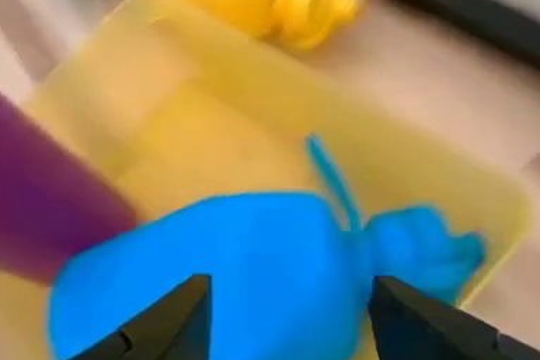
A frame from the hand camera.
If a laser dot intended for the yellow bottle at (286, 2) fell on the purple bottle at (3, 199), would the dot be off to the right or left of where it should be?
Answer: left
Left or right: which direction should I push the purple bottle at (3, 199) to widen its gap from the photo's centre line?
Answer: left
